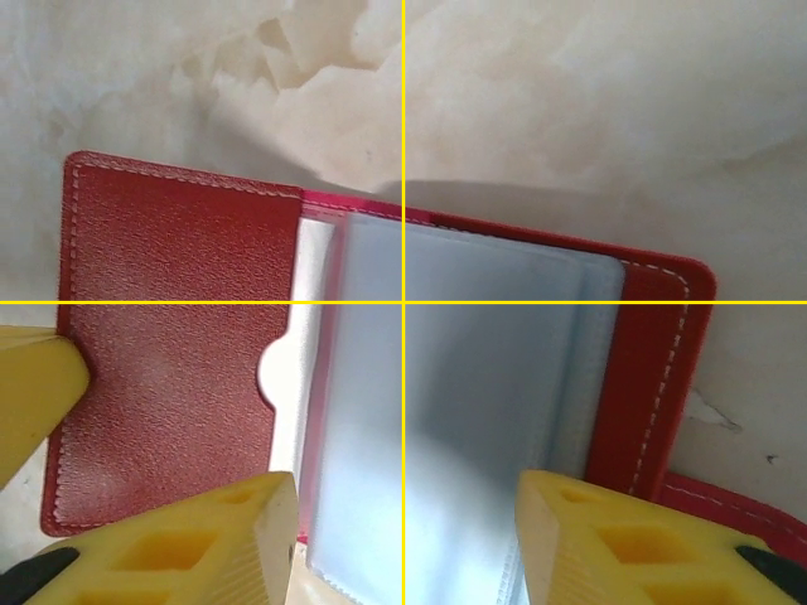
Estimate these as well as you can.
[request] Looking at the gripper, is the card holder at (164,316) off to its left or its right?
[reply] Left.
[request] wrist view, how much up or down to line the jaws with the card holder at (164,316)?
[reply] Up by 12 mm.
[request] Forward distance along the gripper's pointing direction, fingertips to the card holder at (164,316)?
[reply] 52 mm.
